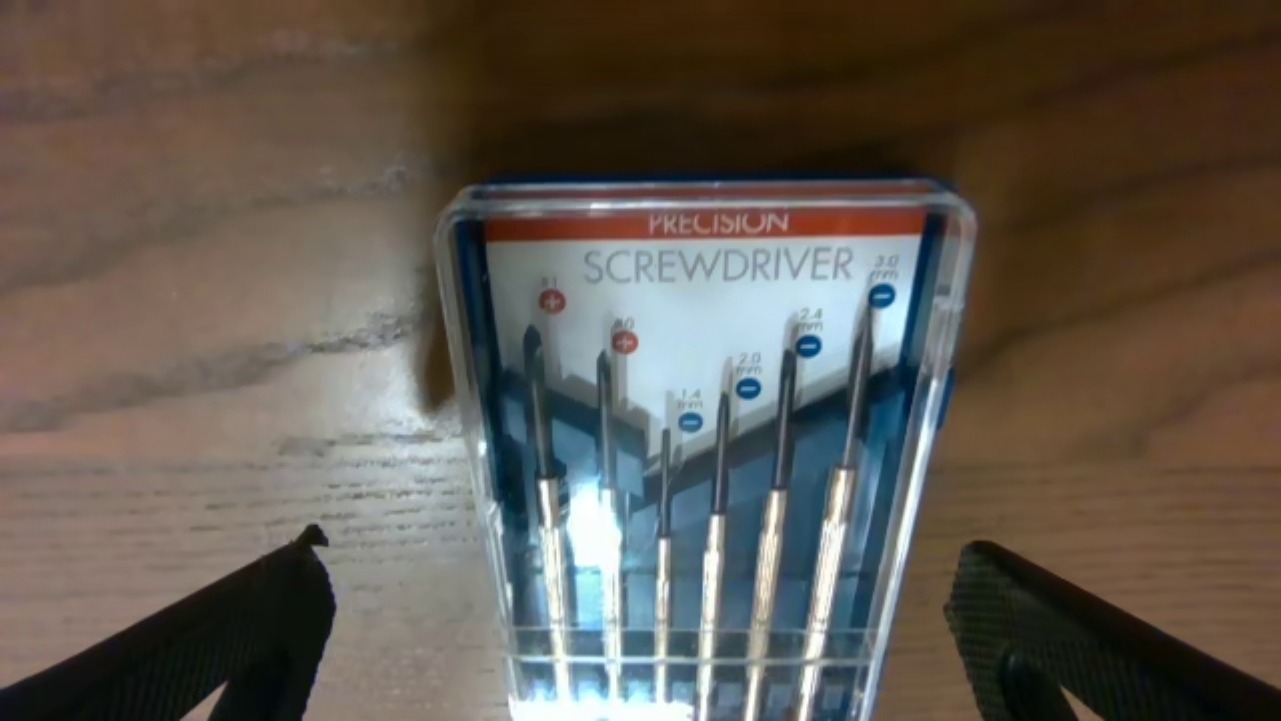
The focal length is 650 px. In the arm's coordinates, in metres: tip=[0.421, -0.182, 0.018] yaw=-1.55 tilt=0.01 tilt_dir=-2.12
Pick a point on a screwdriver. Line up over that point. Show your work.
Screwdriver: at (843, 483)
Spot straight below the gripper: (633, 500)
Error right in the picture ≈ 0.036 m
Error up in the picture ≈ 0.005 m
Picture right, in the arm's axes = (cos(yaw), sin(yaw)) = (cos(-1.55), sin(-1.55)) = (0.021, -1.000)
Picture up, in the arm's axes = (-sin(yaw), cos(yaw)) = (1.000, 0.021)
Move = error right · picture right + error up · picture up = 0.036 · (0.021, -1.000) + 0.005 · (1.000, 0.021) = (0.006, -0.036) m
Target = tip + move = (0.421, -0.182) + (0.006, -0.036) = (0.427, -0.218) m
Length of the move = √(0.006² + (-0.036)²) = 0.036 m
Lined up to begin with (within 0.02 m)? 0.036 ≥ 0.02, so no
